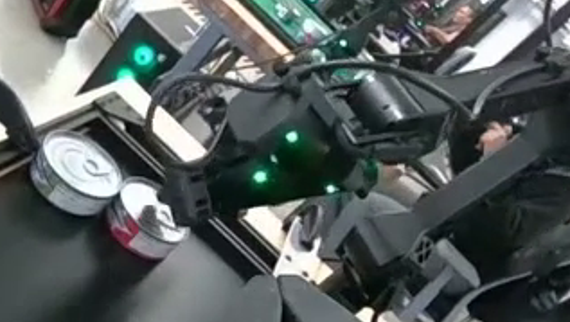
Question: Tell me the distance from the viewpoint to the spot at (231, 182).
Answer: 50.3 cm

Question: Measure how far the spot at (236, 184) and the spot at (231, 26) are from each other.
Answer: 119.2 cm

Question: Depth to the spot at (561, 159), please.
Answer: 59.8 cm

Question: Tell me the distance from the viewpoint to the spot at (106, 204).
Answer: 56.4 cm

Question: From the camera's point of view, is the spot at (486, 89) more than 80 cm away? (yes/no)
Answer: No

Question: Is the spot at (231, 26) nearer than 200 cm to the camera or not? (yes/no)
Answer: Yes

